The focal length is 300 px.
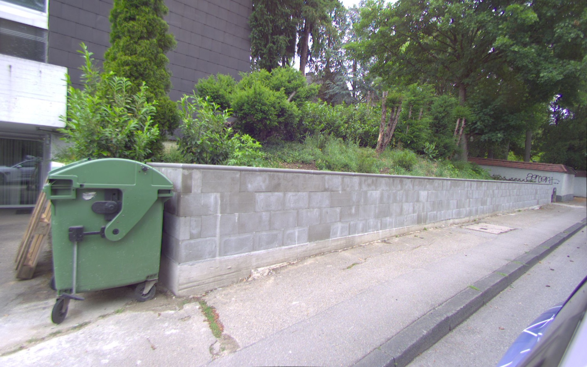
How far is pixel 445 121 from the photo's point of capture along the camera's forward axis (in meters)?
13.1

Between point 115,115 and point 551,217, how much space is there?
13.5 m

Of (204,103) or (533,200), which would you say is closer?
(204,103)

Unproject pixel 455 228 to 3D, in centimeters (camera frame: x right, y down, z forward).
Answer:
(402, 113, 737)

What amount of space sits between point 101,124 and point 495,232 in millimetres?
8405

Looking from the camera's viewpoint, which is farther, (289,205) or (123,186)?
(289,205)

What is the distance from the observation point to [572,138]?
19352 mm

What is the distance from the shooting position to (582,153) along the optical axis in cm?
1885

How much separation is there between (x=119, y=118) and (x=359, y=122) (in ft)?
28.7

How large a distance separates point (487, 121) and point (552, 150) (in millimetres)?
8242

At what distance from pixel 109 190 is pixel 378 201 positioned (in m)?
4.51

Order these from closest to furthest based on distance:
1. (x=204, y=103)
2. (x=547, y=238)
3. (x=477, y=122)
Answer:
1. (x=204, y=103)
2. (x=547, y=238)
3. (x=477, y=122)

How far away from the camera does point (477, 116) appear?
16940 mm

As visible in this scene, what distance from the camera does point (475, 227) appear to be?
7.79m

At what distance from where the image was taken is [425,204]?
7045mm

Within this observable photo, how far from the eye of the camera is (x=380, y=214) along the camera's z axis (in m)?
5.83

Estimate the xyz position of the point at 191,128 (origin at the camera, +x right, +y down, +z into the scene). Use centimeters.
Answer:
(-163, -82, 504)

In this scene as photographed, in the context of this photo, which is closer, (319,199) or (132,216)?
(132,216)

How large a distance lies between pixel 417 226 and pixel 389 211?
1.27 m

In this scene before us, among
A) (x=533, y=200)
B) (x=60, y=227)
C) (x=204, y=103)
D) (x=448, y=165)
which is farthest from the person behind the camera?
(x=533, y=200)

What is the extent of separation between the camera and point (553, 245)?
21.0 ft

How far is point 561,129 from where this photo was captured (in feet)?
67.1

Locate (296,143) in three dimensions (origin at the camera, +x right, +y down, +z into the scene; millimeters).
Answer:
(186, -991, 8517)
